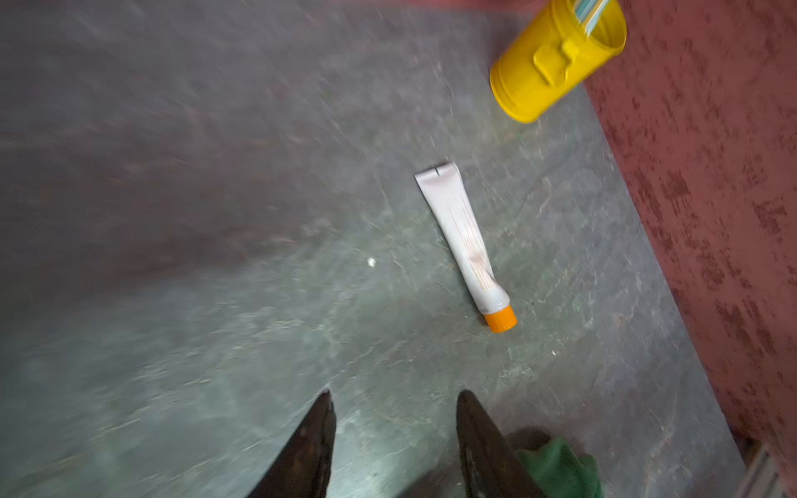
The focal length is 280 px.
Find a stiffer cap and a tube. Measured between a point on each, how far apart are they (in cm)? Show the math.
Stiffer cap: pixel (500, 321), depth ≈ 27.4 cm
Tube: pixel (463, 240), depth ≈ 28.2 cm
Gap across the image ≈ 8.1 cm
Depth gap = 28.2 - 27.4 = 0.8 cm
Straight-line distance = √(gap across the image² + depth gap²) = √(8.1² + 0.8²) = 8.1 cm
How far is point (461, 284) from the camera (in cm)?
29.7
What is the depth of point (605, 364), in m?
0.348
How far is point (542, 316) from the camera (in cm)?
32.8
